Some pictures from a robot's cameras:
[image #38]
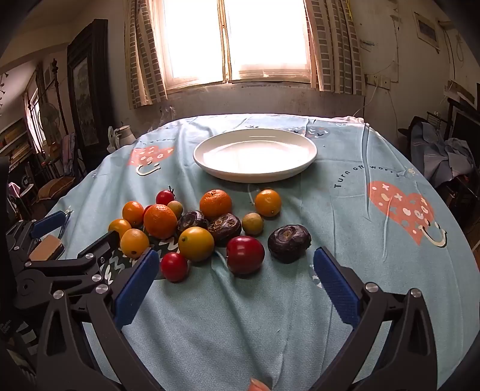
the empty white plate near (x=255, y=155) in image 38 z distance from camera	395 millimetres
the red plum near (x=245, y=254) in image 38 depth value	168 millimetres
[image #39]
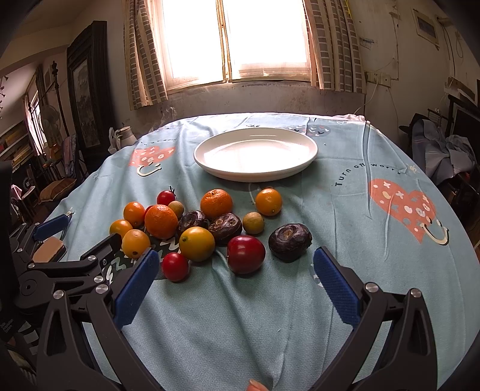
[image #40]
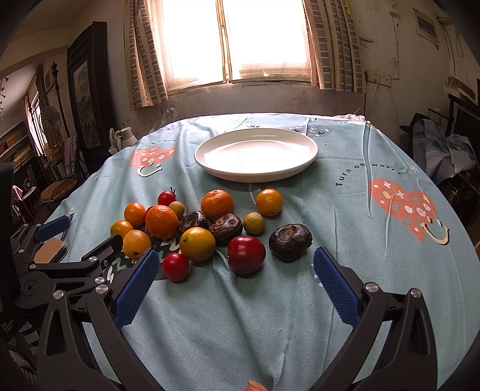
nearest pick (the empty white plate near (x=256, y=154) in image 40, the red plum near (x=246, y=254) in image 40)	the red plum
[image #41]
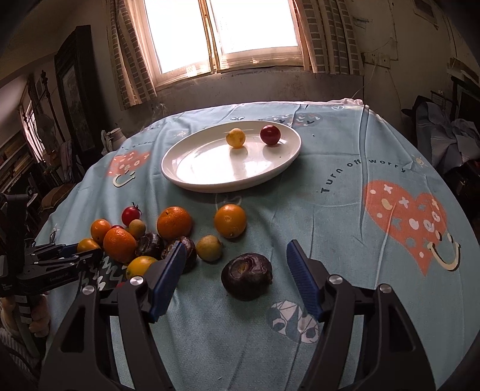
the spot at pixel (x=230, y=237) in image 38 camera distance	208 millimetres
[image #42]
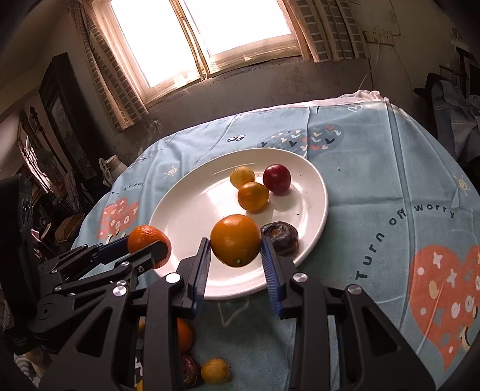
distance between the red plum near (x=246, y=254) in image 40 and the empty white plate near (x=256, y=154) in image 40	273 millimetres
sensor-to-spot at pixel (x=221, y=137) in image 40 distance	453 millimetres
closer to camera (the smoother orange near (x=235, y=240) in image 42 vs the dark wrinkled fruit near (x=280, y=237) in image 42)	the smoother orange
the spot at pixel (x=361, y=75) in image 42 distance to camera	662 millimetres
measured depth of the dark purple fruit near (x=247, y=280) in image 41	138 millimetres
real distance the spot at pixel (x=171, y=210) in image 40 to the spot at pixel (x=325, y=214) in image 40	202 millimetres
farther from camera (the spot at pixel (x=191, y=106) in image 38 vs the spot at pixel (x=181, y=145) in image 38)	the spot at pixel (x=191, y=106) in image 38
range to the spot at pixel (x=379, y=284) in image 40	128 millimetres
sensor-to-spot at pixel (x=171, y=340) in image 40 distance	119 millimetres
